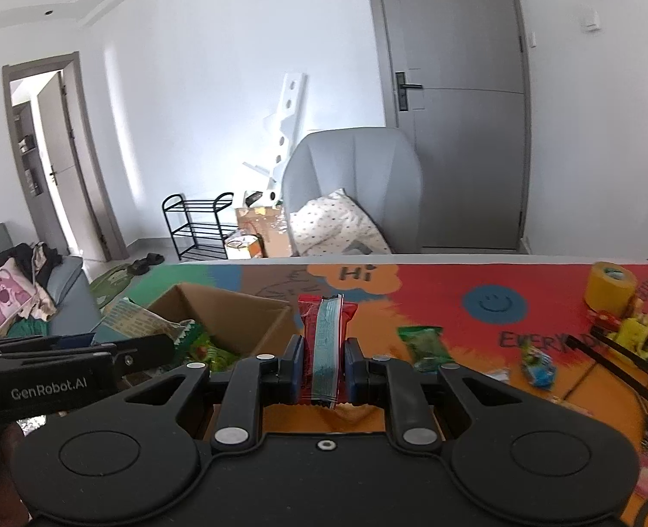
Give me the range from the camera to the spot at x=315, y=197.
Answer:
107.8 cm
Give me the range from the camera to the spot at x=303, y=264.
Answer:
56.6 cm
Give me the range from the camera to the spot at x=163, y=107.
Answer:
201.4 cm
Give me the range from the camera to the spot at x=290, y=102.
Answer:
174.8 cm
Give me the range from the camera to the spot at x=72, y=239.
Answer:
277.8 cm
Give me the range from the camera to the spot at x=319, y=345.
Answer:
11.9 cm
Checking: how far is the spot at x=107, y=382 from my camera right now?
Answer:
10.3 cm
